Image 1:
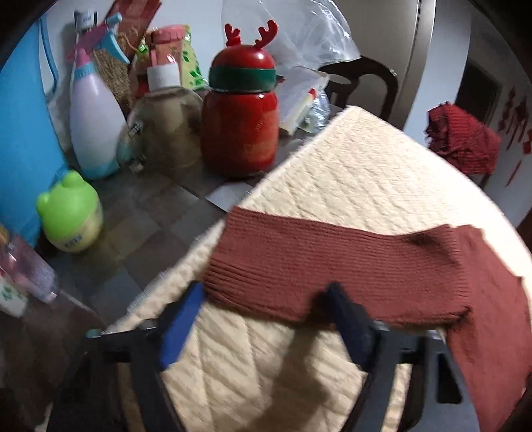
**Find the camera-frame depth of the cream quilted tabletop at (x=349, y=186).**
Somewhere near 203 mm.

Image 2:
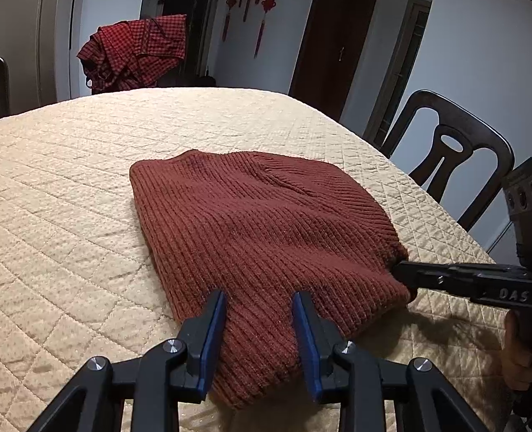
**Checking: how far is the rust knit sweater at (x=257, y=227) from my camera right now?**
Estimated at 160 mm.

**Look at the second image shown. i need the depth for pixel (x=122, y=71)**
The camera is 810 mm from pixel (x=122, y=71).

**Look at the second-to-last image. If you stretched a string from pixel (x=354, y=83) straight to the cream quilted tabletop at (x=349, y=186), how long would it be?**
570 mm

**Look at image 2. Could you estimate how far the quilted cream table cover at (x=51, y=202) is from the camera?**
192 mm or so.

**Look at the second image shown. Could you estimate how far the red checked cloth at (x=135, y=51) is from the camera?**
Looks like 794 mm.

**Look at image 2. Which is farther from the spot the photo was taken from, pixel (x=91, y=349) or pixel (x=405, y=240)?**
I'd go with pixel (x=405, y=240).

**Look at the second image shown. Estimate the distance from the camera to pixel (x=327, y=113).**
It's roughly 2717 mm from the lens.

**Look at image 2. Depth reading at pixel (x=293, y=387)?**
I'd estimate 127 mm.

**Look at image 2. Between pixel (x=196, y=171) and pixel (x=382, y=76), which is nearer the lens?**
Looks like pixel (x=196, y=171).

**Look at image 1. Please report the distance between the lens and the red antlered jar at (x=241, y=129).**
I'd estimate 181 mm.

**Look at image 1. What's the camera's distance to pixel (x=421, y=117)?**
About 807 mm from the camera.

